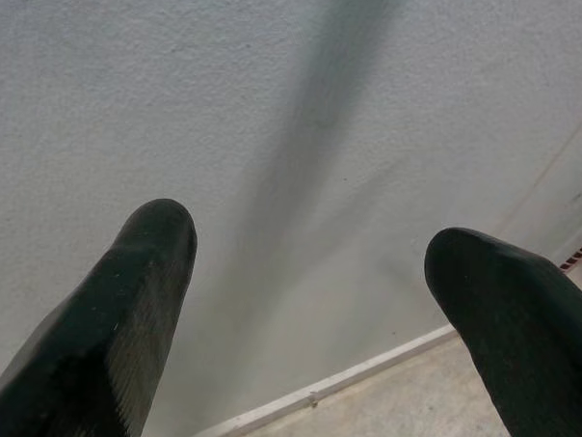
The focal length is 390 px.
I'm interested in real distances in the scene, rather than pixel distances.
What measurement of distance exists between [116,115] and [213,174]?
6.2 cm

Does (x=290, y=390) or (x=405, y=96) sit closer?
(x=405, y=96)

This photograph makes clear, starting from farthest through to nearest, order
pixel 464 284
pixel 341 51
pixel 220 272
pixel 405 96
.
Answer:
pixel 220 272
pixel 405 96
pixel 341 51
pixel 464 284

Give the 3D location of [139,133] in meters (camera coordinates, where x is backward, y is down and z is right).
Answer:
(-0.182, -0.040, -0.071)

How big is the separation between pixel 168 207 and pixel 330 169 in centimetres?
17.3

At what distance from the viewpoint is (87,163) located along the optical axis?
183mm

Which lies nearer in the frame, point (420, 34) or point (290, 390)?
point (420, 34)

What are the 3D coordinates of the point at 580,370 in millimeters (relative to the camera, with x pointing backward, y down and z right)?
(-58, 23, 43)

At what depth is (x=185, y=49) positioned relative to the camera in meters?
0.163

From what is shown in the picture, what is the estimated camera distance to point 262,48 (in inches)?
6.97

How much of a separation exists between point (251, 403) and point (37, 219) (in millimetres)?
495

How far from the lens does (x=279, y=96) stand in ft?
0.655

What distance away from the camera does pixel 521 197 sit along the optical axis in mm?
411

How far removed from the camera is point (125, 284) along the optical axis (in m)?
0.064

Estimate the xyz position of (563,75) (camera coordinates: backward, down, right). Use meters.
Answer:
(-0.277, -0.102, 0.195)

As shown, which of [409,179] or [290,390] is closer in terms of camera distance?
[409,179]

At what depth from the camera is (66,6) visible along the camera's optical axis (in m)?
0.135

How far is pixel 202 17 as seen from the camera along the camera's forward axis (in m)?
0.157

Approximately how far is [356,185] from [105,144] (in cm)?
16.7

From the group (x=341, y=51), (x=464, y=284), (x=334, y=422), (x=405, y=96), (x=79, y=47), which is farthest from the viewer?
(x=334, y=422)

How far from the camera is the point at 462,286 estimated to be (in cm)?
8.9

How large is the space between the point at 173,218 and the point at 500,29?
0.226 m

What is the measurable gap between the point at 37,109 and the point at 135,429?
0.141 metres
